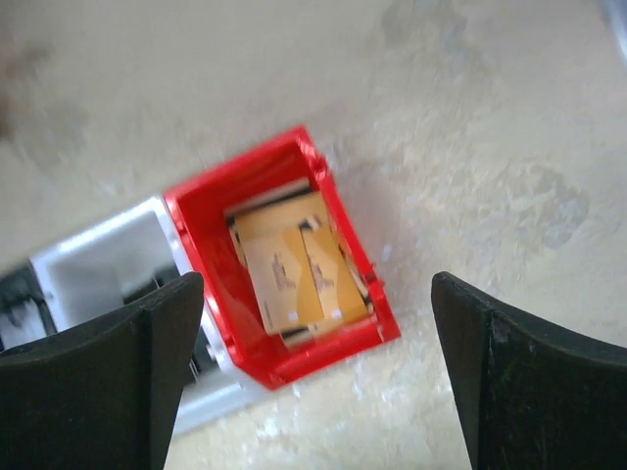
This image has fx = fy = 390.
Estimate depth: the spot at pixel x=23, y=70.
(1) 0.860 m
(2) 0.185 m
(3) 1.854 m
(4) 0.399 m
(4)

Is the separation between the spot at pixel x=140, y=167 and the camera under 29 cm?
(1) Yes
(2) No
(2)

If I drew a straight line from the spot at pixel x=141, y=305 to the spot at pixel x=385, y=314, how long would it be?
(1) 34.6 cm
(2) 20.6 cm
(2)

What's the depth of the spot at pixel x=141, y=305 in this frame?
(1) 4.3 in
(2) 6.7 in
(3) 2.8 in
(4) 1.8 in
(1)

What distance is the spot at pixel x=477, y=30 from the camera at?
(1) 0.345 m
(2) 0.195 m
(1)

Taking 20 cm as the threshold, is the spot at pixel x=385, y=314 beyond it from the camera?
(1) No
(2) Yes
(2)

